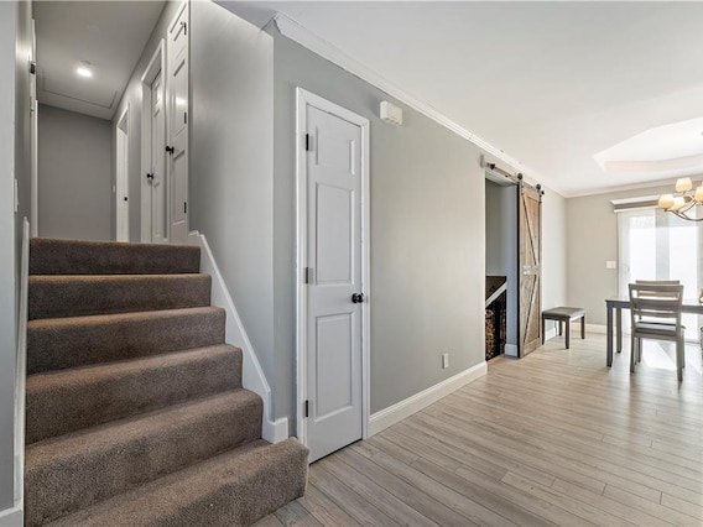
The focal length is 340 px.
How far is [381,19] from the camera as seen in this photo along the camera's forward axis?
1.89m

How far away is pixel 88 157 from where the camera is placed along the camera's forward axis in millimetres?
5229

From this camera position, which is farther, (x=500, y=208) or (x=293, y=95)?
(x=500, y=208)

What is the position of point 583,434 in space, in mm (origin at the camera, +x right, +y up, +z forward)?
(1606, -1187, 2387)

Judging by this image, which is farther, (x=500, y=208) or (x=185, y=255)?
(x=500, y=208)

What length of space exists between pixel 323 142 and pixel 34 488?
2.05m

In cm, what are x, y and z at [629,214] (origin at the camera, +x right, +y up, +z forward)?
(470, 83, 584)

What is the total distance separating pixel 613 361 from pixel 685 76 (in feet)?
10.3

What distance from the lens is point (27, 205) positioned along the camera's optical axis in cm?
223

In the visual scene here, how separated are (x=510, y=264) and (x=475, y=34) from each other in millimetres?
3138

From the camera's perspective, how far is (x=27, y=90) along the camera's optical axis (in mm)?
2219

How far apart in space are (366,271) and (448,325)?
1303 millimetres

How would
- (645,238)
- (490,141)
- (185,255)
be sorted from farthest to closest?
(645,238) > (490,141) > (185,255)

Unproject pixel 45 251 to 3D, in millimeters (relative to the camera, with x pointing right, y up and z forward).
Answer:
(-1779, 69, 1949)

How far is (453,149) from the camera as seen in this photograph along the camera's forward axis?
3.30 m

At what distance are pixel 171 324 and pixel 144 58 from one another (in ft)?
11.9

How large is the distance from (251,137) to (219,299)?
108 cm

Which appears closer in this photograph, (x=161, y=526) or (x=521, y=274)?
(x=161, y=526)

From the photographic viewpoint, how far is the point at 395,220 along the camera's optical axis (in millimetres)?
2634

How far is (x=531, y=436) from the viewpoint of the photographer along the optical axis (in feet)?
7.79

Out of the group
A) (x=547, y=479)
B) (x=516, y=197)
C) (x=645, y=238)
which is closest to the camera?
(x=547, y=479)

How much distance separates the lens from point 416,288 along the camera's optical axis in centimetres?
284

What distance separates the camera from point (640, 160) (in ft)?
16.8
